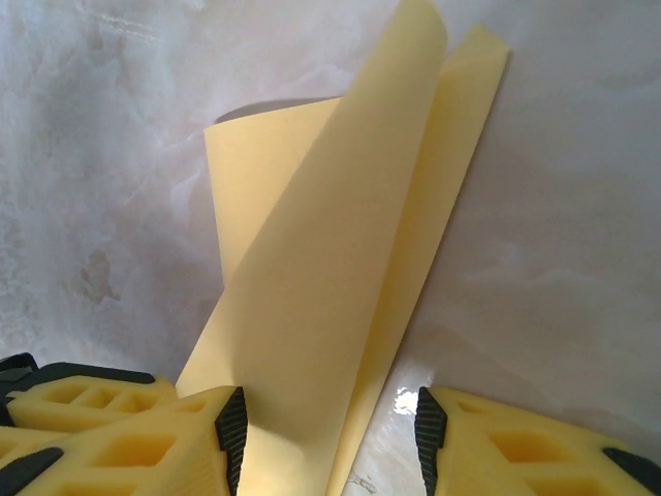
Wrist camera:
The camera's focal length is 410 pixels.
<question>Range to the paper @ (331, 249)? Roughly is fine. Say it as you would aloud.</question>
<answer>Nine centimetres</answer>
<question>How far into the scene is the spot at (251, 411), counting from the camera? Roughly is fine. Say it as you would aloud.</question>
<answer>Ten centimetres</answer>
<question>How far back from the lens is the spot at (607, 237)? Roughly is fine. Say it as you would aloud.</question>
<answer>Seven centimetres</answer>
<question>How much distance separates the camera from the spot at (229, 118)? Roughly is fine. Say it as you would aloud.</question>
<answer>Twelve centimetres</answer>
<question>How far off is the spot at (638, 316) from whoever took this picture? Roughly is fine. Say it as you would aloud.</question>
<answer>Six centimetres</answer>
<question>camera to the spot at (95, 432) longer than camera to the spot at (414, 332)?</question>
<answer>No</answer>
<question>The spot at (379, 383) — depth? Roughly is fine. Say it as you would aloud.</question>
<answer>Ten centimetres</answer>
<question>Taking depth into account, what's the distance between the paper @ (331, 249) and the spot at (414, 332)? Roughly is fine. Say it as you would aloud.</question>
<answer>Three centimetres</answer>
